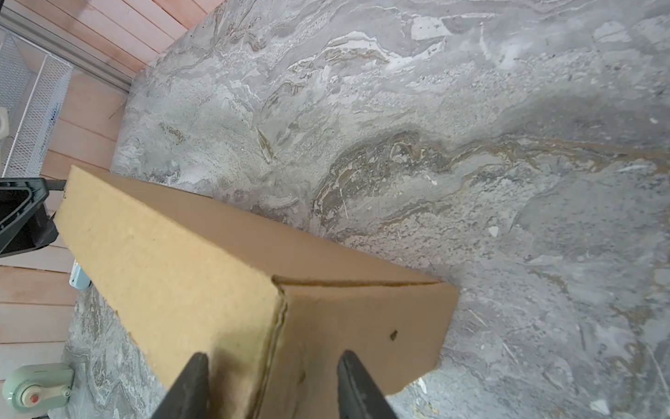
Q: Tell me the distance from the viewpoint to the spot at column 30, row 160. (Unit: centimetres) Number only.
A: 46.9
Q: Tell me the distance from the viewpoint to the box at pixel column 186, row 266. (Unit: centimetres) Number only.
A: 11.0
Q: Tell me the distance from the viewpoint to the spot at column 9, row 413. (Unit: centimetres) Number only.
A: 52.0
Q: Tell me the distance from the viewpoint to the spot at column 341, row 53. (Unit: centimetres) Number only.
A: 31.4
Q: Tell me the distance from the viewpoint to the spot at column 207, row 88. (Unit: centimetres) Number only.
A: 44.8
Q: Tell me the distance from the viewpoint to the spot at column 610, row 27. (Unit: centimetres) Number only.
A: 20.8
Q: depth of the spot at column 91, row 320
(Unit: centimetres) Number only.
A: 49.2
